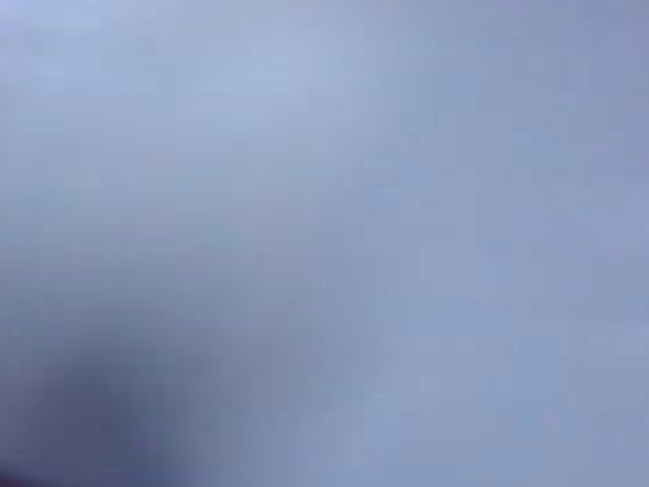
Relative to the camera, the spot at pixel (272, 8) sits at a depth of 3.7 inches.
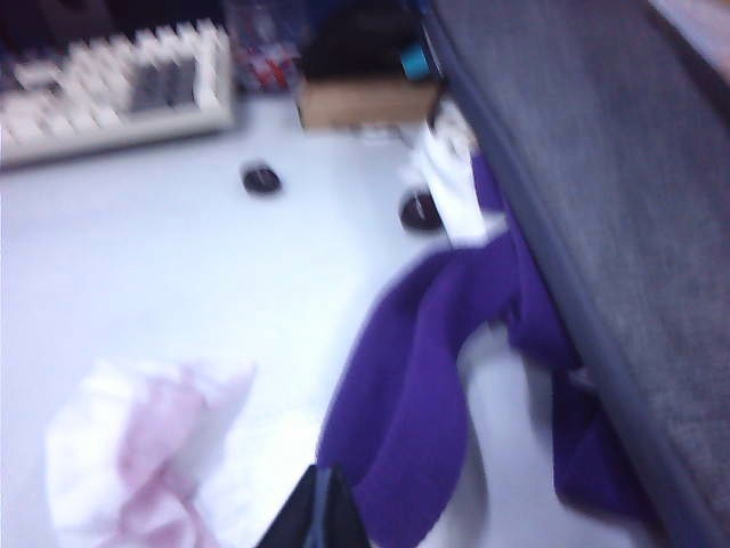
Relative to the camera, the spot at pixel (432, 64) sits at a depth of 13.3 inches.
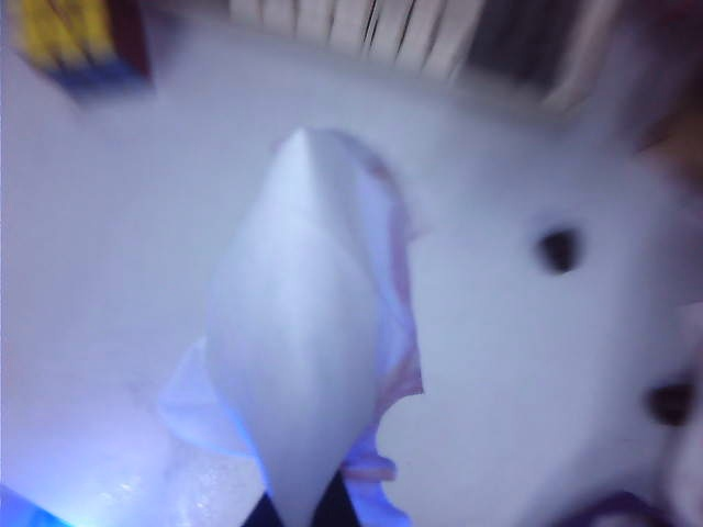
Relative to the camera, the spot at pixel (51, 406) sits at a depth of 14.9 inches.
